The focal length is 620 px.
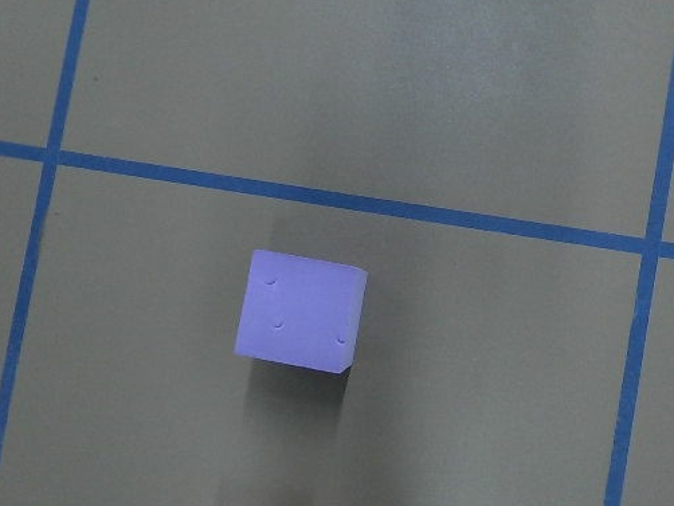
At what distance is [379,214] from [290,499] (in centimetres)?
19.4

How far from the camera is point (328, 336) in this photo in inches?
13.50

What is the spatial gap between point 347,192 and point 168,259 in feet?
0.420

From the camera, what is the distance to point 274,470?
401 millimetres

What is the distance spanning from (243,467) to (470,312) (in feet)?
0.587

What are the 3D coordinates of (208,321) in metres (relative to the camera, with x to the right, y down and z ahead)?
(-0.085, 0.046, 0.416)

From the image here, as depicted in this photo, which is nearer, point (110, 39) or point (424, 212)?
point (424, 212)

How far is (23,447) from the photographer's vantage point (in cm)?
42.6

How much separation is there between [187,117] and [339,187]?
0.376 feet

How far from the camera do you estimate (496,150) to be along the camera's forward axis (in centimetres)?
39.9

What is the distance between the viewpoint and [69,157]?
43.8cm

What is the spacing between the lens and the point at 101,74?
1.442ft

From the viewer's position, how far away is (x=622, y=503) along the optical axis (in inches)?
14.62

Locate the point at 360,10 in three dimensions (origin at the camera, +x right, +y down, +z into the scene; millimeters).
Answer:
(16, -162, 418)

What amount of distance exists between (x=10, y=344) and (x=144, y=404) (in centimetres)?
10.3

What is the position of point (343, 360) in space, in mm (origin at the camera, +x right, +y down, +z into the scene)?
(3, 60, 344)

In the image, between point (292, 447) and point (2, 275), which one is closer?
point (292, 447)

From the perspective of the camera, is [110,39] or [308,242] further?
[110,39]

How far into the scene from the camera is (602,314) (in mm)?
382

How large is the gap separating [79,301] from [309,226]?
0.539 feet

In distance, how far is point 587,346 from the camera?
38.2 centimetres
